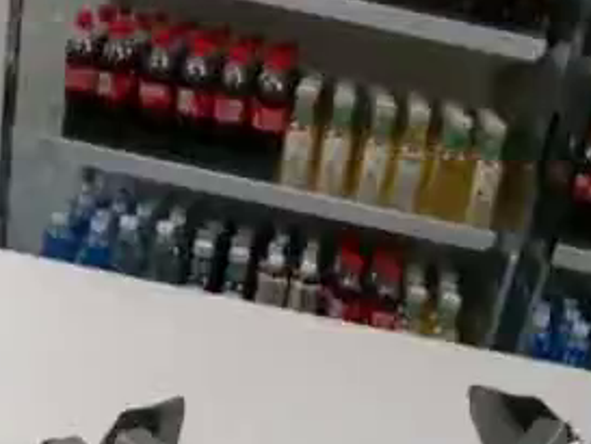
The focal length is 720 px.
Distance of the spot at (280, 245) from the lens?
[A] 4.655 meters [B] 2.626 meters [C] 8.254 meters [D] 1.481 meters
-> [D] 1.481 meters
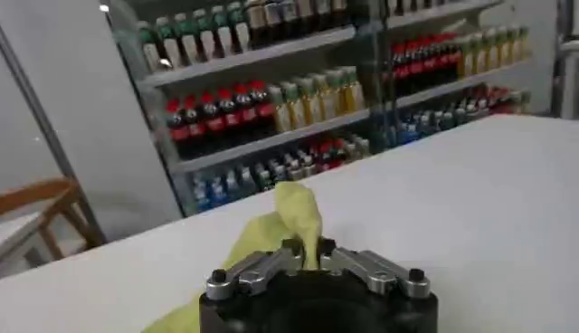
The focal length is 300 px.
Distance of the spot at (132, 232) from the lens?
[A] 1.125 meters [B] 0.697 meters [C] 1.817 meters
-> [C] 1.817 meters
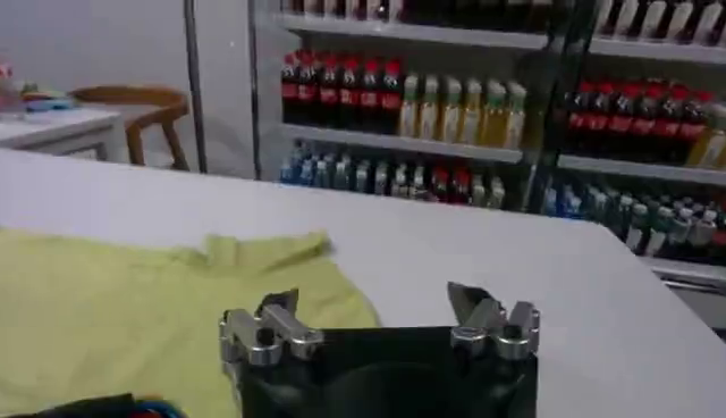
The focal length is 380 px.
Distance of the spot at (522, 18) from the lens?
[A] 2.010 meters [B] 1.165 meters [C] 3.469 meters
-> [B] 1.165 meters
